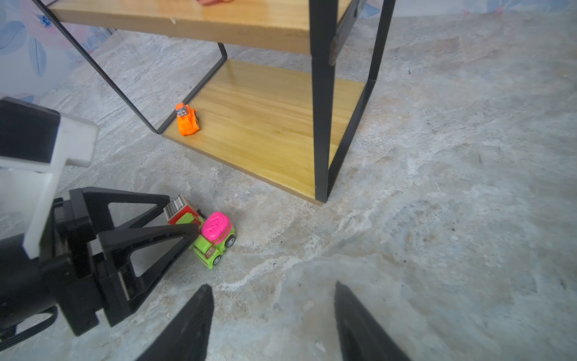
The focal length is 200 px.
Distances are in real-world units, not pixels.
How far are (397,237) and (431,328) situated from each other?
72mm

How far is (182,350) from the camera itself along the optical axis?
64mm

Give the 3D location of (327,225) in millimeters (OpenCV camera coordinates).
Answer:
(60, 48, 226)

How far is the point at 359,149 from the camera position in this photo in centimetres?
26.5

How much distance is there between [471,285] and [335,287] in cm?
11.7

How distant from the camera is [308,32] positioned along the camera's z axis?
93 mm

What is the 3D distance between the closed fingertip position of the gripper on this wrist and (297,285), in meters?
0.121

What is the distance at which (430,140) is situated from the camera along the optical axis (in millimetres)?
253

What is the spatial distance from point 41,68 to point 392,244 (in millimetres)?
868

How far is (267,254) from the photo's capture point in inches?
8.73

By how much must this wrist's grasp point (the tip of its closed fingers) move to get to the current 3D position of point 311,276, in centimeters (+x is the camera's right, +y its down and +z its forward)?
(3.9, 4.1, 10.9)

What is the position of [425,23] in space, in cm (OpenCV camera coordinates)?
(27.7, -26.6, 36.8)

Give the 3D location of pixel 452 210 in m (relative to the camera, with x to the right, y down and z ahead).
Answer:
(0.186, 0.030, 0.210)

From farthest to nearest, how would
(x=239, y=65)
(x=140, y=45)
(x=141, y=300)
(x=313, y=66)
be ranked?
(x=140, y=45) > (x=239, y=65) > (x=141, y=300) > (x=313, y=66)

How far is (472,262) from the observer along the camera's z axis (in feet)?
0.610

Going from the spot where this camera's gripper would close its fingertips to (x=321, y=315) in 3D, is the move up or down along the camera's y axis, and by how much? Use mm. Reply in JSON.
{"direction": "down", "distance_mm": 67}

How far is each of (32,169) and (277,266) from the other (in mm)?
200

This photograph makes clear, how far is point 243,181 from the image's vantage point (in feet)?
0.899

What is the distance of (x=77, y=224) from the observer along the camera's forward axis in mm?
157

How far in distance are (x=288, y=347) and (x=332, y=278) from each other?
2.70 inches

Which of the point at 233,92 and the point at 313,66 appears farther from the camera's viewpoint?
the point at 233,92

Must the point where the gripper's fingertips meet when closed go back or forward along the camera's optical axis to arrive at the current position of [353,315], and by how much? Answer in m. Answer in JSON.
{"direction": "back", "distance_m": 0.023}

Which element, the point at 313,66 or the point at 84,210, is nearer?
the point at 313,66

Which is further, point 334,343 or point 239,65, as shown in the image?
point 239,65

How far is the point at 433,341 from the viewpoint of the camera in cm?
16.5

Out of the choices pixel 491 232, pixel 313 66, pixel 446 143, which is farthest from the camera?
pixel 446 143

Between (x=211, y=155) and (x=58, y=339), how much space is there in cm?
25.5
